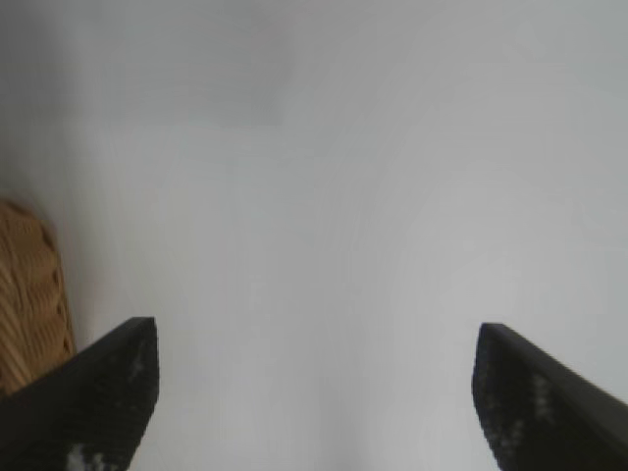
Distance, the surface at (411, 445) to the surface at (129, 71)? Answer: That's roughly 27.5 centimeters.
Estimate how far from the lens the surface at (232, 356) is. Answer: The surface at (232, 356) sits about 30.4 centimeters away.
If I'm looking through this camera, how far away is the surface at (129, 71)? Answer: Approximately 28.2 centimeters.
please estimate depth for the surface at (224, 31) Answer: 27.9 centimeters or so.
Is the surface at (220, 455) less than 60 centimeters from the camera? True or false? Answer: true
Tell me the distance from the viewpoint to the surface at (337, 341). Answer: That's 30.1 centimeters.
